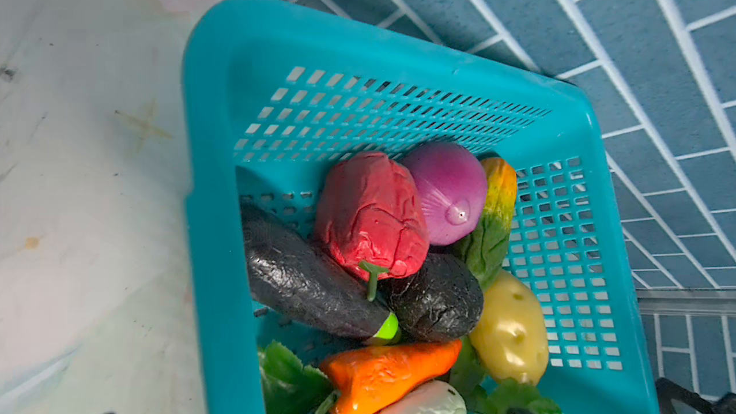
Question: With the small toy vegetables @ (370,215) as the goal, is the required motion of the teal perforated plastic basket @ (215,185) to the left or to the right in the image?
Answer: right

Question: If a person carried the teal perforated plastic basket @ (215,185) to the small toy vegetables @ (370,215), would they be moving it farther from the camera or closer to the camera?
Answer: farther

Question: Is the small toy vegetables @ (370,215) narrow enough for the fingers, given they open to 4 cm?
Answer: No

